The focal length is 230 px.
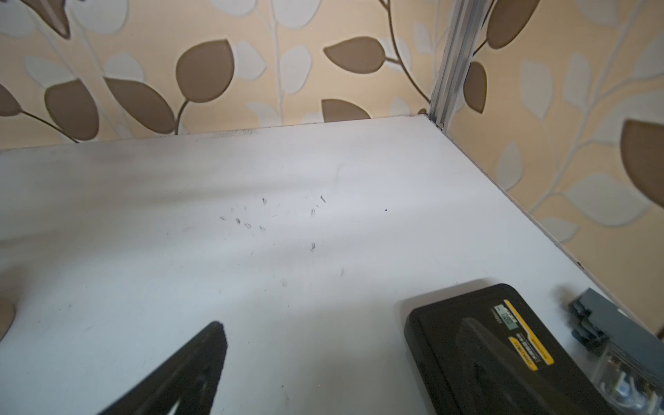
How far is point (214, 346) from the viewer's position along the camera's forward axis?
88mm

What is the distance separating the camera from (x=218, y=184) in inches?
12.85

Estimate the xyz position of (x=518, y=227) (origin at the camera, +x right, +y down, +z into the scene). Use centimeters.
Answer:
(22.2, 2.8, 28.5)

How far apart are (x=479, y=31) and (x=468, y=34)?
17 mm

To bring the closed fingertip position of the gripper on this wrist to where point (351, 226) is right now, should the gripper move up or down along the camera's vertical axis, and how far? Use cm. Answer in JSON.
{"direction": "up", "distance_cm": 2.6}

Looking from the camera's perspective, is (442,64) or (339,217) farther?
(442,64)

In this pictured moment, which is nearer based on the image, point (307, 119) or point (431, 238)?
point (431, 238)

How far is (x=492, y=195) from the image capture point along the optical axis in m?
0.327

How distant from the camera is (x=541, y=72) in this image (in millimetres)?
295

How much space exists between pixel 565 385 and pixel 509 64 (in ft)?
1.208

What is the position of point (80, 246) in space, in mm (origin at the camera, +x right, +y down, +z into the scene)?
(-275, 43, 248)

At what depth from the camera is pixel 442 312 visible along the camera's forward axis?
0.582ft

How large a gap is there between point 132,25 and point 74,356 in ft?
1.295

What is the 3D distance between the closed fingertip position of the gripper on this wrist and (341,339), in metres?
0.102

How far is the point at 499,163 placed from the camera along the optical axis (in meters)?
0.362

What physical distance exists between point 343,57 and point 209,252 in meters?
0.382

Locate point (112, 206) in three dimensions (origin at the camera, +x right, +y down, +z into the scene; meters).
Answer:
(-0.285, 0.004, 0.293)

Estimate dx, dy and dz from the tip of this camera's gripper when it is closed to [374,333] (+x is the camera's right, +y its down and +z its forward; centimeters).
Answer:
(2.9, 4.7, 9.2)

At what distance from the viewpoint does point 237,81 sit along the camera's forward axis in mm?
409

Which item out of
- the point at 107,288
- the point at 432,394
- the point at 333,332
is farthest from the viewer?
the point at 107,288

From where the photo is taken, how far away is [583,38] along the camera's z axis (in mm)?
249

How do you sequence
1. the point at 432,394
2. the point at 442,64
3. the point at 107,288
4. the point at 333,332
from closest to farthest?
the point at 432,394 < the point at 333,332 < the point at 107,288 < the point at 442,64

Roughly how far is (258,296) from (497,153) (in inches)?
15.29

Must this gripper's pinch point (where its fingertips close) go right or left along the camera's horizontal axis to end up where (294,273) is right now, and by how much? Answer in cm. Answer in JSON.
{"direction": "left", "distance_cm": 4.2}

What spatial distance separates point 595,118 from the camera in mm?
245

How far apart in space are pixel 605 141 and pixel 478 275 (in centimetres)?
18.6

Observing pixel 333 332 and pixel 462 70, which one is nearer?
pixel 333 332
